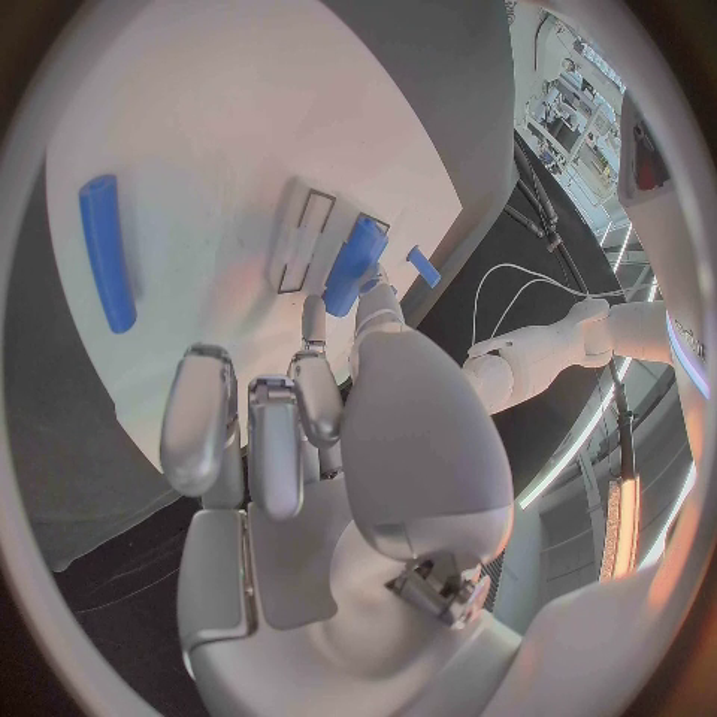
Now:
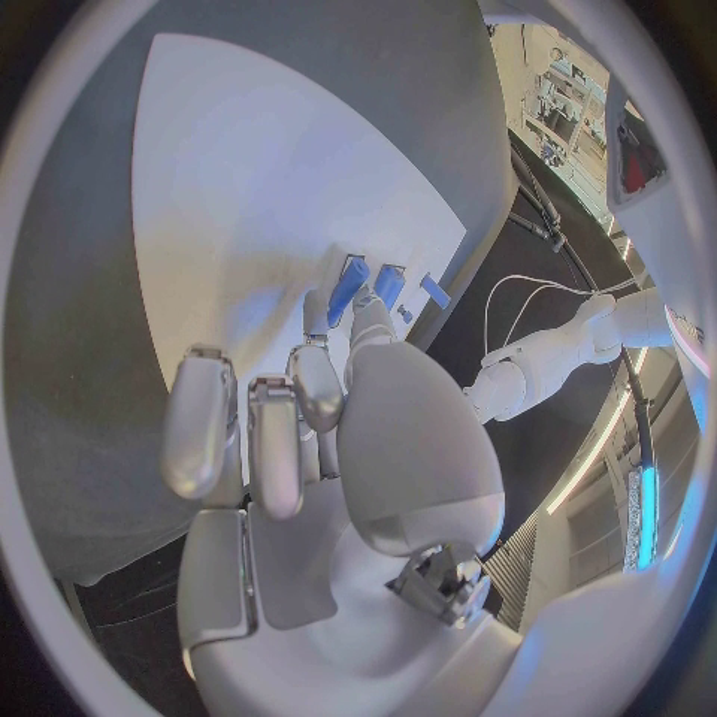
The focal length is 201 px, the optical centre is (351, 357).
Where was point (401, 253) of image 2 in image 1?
[388, 210]
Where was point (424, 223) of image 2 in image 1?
[418, 184]
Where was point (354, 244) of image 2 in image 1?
[329, 184]
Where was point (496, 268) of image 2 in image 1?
[489, 257]
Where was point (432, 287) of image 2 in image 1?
[421, 262]
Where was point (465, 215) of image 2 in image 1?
[462, 190]
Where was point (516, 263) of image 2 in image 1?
[509, 255]
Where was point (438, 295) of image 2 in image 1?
[428, 272]
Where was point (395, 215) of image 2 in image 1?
[384, 165]
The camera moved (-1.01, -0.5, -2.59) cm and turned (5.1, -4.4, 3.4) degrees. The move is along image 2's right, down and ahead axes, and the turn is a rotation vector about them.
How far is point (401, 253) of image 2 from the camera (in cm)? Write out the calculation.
Match in image 1: (388, 210)
Lens distortion: too large to triangulate
Depth ≈ 19.1 cm
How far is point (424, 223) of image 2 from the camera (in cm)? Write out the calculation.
Match in image 1: (418, 184)
Lens distortion: too large to triangulate
Depth ≈ 18.7 cm
